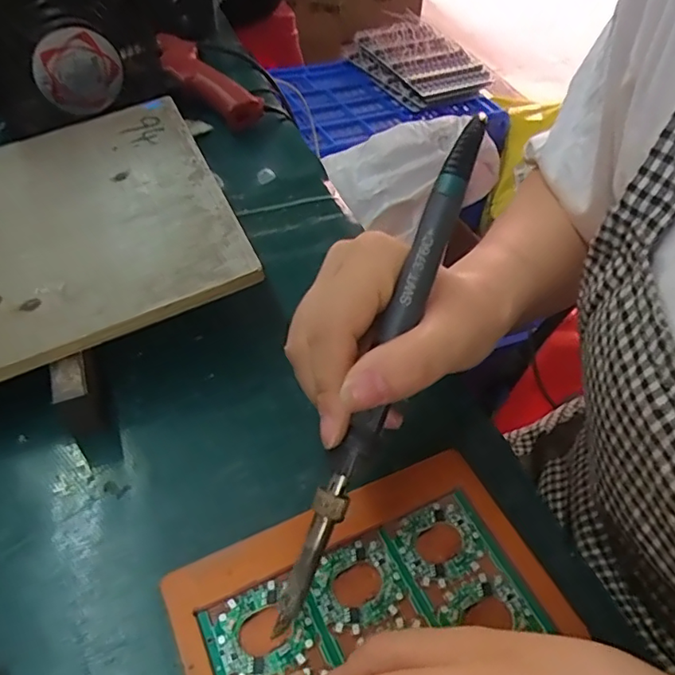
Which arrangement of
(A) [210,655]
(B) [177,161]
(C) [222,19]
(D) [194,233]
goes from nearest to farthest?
(A) [210,655] < (D) [194,233] < (B) [177,161] < (C) [222,19]

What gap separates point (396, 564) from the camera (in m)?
0.23

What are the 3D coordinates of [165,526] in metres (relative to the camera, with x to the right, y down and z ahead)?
(-0.076, 0.084, 0.248)

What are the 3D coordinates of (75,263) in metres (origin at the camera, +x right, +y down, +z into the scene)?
(-0.140, -0.039, 0.299)

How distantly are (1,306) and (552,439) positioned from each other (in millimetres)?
341

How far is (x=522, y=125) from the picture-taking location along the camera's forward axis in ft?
4.21

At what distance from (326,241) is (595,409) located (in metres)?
0.22

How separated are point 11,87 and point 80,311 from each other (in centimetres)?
26.7

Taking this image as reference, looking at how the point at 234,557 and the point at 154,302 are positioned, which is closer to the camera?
the point at 234,557

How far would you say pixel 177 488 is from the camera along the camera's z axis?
0.26 metres

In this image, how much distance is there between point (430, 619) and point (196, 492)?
117mm

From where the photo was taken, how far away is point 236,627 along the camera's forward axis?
0.696 ft

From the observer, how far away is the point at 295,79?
4.289 feet

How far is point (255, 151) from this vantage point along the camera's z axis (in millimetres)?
472

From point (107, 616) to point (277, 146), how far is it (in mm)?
378

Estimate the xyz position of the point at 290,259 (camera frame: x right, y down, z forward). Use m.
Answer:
(-0.031, -0.051, 0.369)

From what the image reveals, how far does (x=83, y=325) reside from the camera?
0.27 meters

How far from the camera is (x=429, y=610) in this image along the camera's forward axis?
0.22 meters

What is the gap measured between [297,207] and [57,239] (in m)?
0.17

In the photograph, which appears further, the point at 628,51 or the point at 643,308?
the point at 628,51

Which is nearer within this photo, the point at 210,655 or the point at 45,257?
the point at 210,655

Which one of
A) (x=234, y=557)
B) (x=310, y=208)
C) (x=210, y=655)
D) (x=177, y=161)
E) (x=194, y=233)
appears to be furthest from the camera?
(x=310, y=208)

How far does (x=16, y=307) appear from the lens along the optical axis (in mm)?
282
